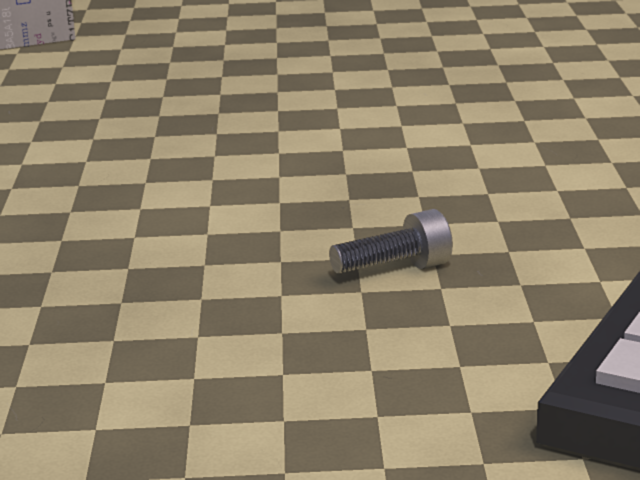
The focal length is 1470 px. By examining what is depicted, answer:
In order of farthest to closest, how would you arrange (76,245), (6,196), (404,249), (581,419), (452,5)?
1. (452,5)
2. (6,196)
3. (76,245)
4. (404,249)
5. (581,419)

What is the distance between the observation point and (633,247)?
1.340 feet

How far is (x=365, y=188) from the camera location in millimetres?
454

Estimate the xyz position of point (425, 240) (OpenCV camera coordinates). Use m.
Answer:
(0.028, 0.000, 0.393)

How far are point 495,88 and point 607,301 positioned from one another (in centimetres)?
17.4

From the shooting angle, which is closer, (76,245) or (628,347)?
(628,347)

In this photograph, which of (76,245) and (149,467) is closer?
(149,467)

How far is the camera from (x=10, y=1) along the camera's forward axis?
59.6cm

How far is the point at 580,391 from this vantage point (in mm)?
311

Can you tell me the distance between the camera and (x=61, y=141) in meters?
0.502

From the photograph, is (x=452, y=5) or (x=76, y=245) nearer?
(x=76, y=245)

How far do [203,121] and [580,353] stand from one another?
0.224 m

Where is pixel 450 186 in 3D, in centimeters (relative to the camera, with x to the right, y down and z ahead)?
(4.0, -1.6, 45.4)

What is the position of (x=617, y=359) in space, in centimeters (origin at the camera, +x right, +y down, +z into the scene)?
(6.4, 2.6, 31.7)

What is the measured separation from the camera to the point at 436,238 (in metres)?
0.393

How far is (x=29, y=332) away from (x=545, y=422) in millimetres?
137

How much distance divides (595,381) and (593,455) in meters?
0.016

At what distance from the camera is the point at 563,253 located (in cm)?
40.7

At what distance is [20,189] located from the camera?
0.463m

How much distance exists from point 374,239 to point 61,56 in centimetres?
24.4

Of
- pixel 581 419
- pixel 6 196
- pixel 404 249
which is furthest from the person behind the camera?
pixel 6 196

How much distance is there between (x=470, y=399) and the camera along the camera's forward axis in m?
0.337

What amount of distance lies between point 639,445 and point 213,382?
0.102 metres
